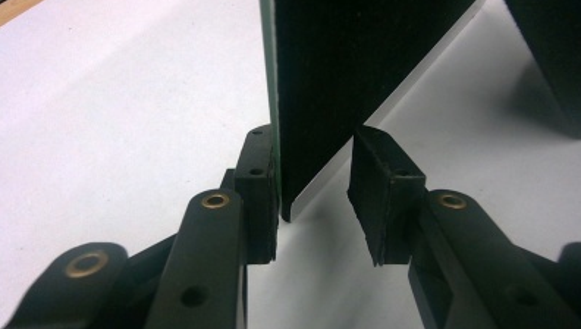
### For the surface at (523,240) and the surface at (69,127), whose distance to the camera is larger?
The surface at (69,127)

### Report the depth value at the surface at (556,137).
0.125 m

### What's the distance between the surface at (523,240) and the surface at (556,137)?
0.049 m

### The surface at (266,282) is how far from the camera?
0.113 m

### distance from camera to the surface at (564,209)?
0.110 m

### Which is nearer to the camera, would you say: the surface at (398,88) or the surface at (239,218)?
The surface at (239,218)

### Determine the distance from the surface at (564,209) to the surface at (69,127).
0.226 m

